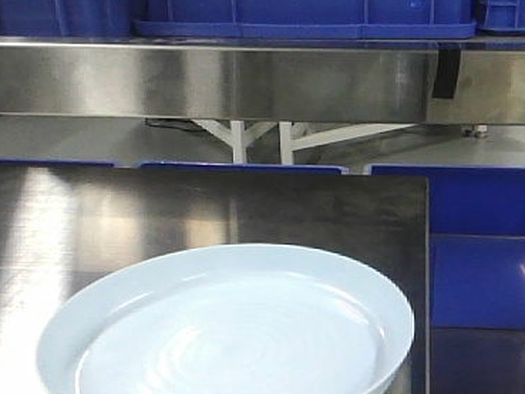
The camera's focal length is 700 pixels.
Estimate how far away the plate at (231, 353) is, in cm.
33.2
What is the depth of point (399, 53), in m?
0.553
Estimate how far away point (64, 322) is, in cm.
36.2
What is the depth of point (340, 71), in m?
0.566
